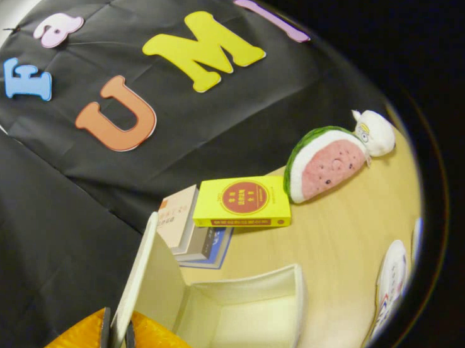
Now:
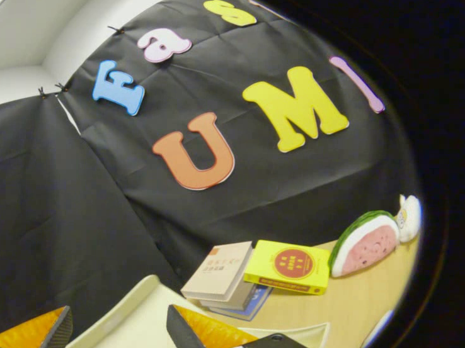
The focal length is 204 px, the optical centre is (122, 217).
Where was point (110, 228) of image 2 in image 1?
[62, 211]
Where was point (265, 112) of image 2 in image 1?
[170, 60]
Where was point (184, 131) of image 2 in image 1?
[98, 99]
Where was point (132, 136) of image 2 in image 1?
[53, 119]
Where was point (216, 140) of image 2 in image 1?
[131, 99]
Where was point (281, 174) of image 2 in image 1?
[206, 113]
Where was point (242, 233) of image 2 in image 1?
[186, 179]
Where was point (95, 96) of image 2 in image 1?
[9, 94]
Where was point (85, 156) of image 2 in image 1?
[16, 152]
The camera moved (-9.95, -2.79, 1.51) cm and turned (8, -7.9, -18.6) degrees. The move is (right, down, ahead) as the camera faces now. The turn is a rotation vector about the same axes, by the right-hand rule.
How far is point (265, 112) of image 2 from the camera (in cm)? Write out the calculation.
In image 1: (170, 60)
Lens distortion: too large to triangulate
Estimated depth ~ 49.0 cm
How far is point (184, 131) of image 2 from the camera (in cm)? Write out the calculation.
In image 1: (98, 99)
Lens distortion: too large to triangulate
Estimated depth ~ 75.9 cm
